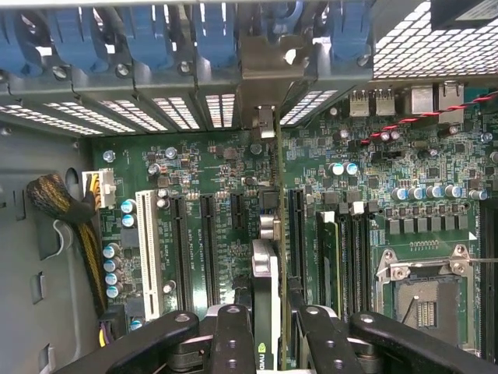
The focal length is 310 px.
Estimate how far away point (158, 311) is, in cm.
20.1
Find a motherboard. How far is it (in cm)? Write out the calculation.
Location: (383, 225)
Edge pixels: (116, 203), (480, 230)
Size in pixels = √((480 − 116)² + (230 − 203)²) = 365 px
Physical size ≈ 26.4 cm
Distance from the camera = focal length × physical size ÷ size in pixels = 310 × 26.4 ÷ 365 = 22.4 cm
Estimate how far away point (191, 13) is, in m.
0.09
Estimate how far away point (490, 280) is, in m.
0.23
